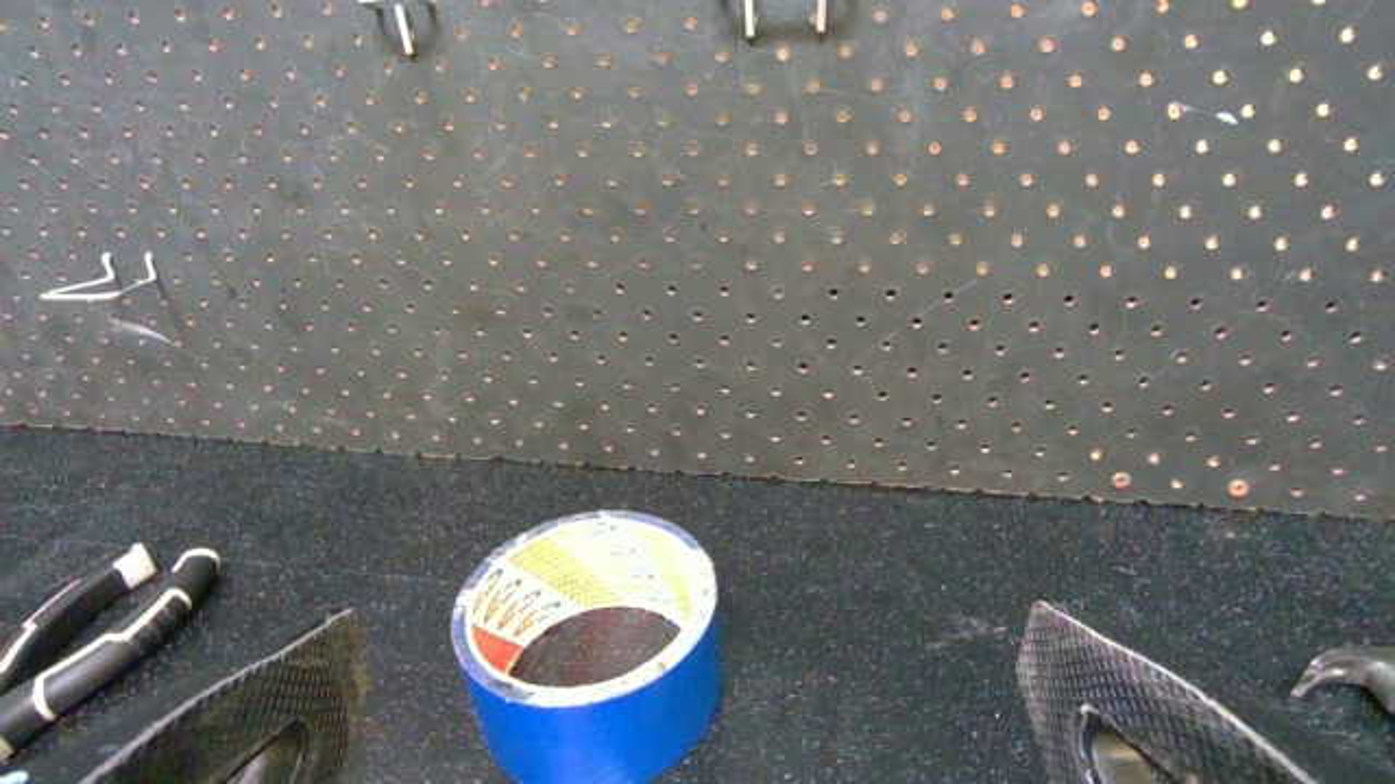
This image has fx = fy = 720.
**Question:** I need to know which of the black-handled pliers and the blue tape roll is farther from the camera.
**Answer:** the black-handled pliers

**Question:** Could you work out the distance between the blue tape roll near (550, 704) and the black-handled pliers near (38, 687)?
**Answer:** 213 millimeters

